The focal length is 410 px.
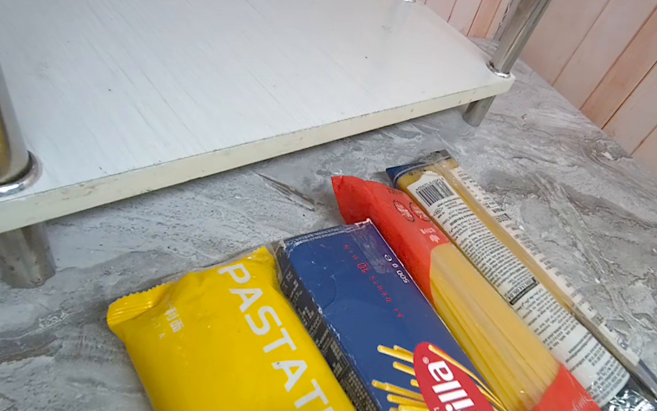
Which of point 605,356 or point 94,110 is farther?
point 605,356

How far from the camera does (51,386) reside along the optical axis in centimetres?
20.0

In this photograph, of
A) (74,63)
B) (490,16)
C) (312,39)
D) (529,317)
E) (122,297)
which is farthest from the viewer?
(490,16)

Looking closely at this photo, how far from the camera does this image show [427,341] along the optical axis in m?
0.22

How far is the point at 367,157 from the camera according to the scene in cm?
39.5

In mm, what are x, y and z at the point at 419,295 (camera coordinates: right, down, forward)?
(57, 53, 243)

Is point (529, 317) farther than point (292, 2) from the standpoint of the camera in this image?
No

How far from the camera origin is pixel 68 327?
0.22 m

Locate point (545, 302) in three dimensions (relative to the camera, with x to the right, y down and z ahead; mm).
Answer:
(164, 69, 286)

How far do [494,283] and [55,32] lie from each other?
0.32 m

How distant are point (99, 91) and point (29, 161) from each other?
0.06m

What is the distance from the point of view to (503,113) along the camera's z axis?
1.846ft

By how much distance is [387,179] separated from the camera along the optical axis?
379 millimetres

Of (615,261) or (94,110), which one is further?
(615,261)

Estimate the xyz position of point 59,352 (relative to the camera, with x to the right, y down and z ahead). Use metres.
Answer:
(-0.127, 0.067, 0.211)

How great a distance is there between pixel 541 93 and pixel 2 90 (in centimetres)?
70.1

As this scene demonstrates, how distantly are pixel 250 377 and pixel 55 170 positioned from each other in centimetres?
12.2

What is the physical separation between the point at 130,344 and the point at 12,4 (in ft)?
0.68

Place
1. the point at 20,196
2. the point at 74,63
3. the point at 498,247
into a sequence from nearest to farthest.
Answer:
1. the point at 20,196
2. the point at 74,63
3. the point at 498,247

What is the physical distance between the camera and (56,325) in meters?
0.22

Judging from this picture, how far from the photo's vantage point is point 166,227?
277 mm

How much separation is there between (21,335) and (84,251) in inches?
2.06

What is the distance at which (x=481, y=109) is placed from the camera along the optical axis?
1.607 ft
